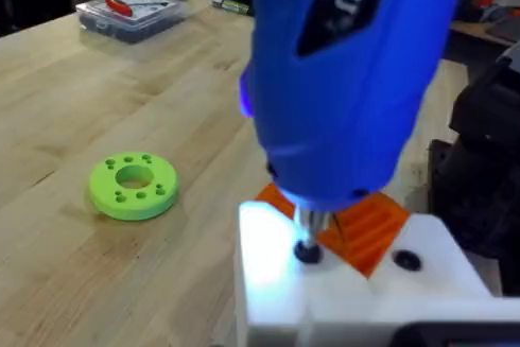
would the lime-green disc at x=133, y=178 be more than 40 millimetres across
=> Yes.
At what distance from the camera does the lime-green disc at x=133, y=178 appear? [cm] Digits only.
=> 41.3
